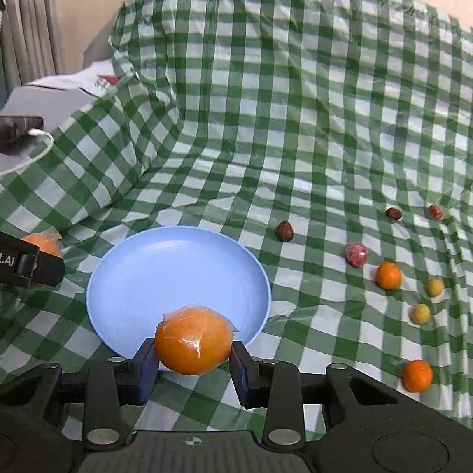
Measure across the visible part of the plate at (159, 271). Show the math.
Physical size ≈ 20.4 cm
Opposite edges: (86, 299), (267, 278)
Size in pixels = √((267 - 86)² + (299 - 278)²) = 182 px
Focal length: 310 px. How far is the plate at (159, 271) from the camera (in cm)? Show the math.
Distance from the camera = focal length · physical size / size in pixels = 310 · 20.4 / 182 = 34.7 cm
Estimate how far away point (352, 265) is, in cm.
39.2
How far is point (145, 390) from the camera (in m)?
0.10
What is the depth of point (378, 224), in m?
0.45
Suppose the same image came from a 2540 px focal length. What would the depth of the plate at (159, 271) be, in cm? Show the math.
Distance from the camera = focal length · physical size / size in pixels = 2540 · 20.4 / 182 = 284.7 cm
